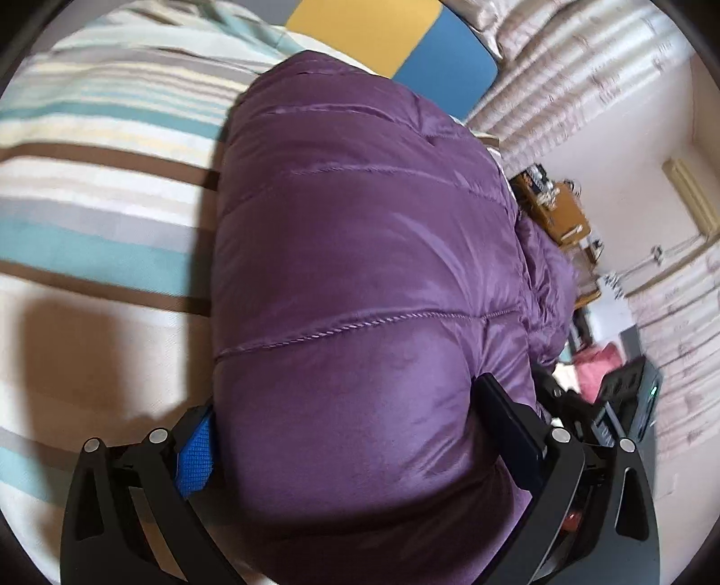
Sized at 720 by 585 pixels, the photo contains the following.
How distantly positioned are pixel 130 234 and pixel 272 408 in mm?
117

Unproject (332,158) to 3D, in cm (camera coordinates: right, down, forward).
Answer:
(-1.3, -6.1, 10.9)

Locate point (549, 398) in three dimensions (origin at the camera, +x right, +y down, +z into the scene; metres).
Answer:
(0.120, 0.063, 0.139)

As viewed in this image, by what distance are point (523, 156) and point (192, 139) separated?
1656mm

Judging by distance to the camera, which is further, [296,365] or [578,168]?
[578,168]

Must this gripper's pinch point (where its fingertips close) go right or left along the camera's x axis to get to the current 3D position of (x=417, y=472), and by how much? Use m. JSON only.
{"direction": "right", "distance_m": 0.018}

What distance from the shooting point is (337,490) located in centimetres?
7.0

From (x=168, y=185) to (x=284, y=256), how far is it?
0.351 ft

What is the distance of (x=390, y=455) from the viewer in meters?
0.07

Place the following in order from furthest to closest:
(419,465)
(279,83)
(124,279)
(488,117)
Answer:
(488,117) → (279,83) → (124,279) → (419,465)

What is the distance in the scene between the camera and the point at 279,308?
0.09 metres

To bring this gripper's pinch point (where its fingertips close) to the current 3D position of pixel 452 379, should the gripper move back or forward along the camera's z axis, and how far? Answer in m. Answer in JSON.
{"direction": "back", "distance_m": 0.039}

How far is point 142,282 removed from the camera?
10.4 cm

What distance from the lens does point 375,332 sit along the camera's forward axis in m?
0.09

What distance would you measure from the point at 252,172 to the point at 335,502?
0.14 m

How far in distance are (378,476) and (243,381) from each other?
0.174 ft

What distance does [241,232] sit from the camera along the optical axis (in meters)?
0.10

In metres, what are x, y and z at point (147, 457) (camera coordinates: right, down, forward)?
(-0.062, 0.046, 0.052)

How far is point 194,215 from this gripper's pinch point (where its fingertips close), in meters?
0.13

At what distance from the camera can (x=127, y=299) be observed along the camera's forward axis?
0.10 metres

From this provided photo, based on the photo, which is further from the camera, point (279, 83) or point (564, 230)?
point (564, 230)

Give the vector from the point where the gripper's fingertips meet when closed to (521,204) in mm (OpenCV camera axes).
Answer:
(1032, -643, 1361)

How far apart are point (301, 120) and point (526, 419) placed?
0.532ft

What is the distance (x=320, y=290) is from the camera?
0.09 m

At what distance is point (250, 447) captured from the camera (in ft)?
0.25

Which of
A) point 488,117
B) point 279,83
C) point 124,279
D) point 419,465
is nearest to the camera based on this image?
point 419,465

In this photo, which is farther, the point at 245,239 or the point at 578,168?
the point at 578,168
